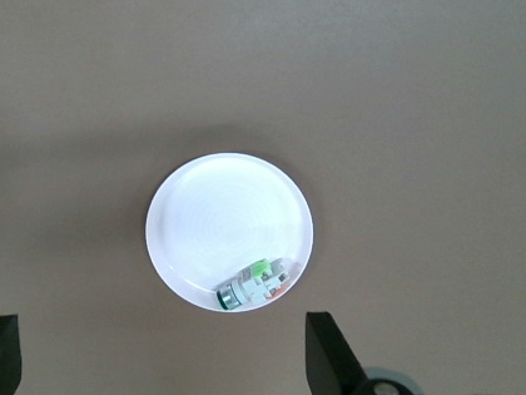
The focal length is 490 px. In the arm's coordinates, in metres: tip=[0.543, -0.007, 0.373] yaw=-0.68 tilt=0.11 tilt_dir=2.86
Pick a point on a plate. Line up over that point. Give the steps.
Plate: at (229, 212)
Going straight down, the gripper lands at: (215, 145)
Offset right in the picture ≈ 0.015 m
Offset up in the picture ≈ -0.076 m
Picture right, in the arm's axes = (cos(yaw), sin(yaw)) = (cos(-0.68), sin(-0.68)) = (0.778, -0.629)
Picture up, in the arm's axes = (-sin(yaw), cos(yaw)) = (0.629, 0.778)
Move = offset right * picture right + offset up * picture up = 0.015 * (0.778, -0.629) + (-0.076) * (0.629, 0.778) = (-0.036, -0.069) m
Target = tip + move = (0.543, -0.007) + (-0.036, -0.069) = (0.507, -0.076) m
Length of the move = sqrt((-0.036)^2 + (-0.069)^2) = 0.078 m
Lined up before the move (within 0.02 m)? 0.078 >= 0.02, so no
